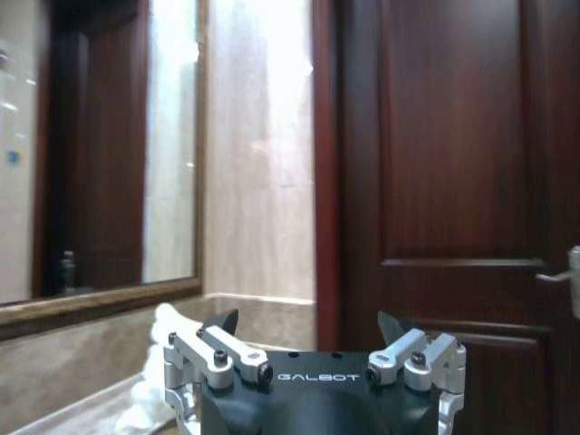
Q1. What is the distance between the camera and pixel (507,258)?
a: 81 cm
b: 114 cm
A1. a

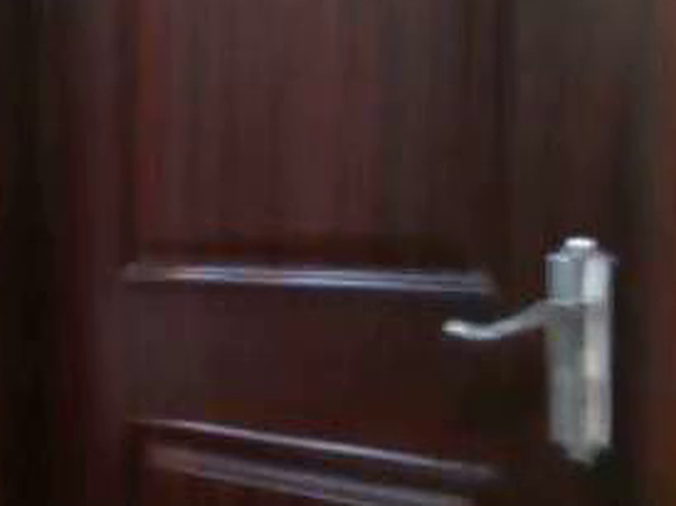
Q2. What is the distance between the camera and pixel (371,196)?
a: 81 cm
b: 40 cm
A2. a

